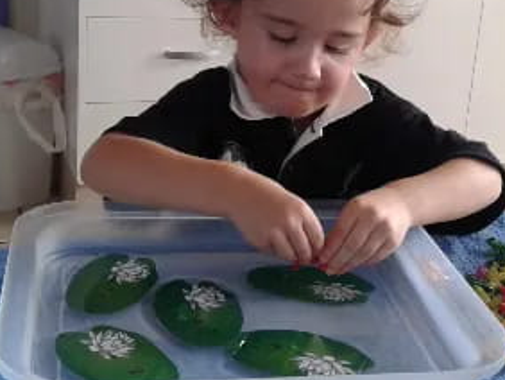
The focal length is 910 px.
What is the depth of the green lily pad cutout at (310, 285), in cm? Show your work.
Opposite edges: (247, 274), (370, 293)
Physical span ≈ 8.2 cm
Apparent span = √((370 − 247)² + (293 − 274)²) = 124 px
Distance = focal length × physical span / apparent span = 910 × 8.2 / 124 = 60.2 cm
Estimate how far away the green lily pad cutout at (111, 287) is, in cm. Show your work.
Opposite edges: (68, 283), (155, 283)
Physical span ≈ 5.4 cm
Apparent span = 155 − 68 = 87 px
Distance = focal length × physical span / apparent span = 910 × 5.4 / 87 = 56.5 cm
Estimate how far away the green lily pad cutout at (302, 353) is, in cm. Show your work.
Opposite edges: (231, 355), (367, 355)
Physical span ≈ 7.5 cm
Apparent span = 367 − 231 = 136 px
Distance = focal length × physical span / apparent span = 910 × 7.5 / 136 = 50.2 cm
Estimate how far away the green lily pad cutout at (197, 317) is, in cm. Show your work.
Opposite edges: (154, 313), (243, 313)
Physical span ≈ 5.3 cm
Apparent span = 243 − 154 = 89 px
Distance = focal length × physical span / apparent span = 910 × 5.3 / 89 = 54.2 cm
